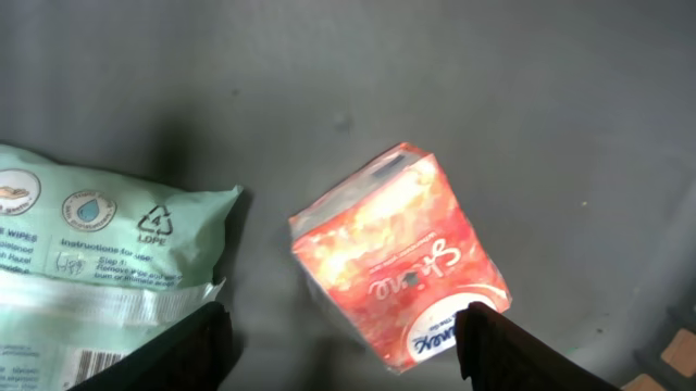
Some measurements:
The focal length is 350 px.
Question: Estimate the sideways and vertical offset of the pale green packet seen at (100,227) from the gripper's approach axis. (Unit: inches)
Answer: left by 2.7 in, up by 0.8 in

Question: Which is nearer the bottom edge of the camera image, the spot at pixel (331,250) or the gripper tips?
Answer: the gripper tips

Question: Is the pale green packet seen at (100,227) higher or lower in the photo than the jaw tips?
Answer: higher

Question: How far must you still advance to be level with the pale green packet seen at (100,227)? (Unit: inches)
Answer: about 0.5 in

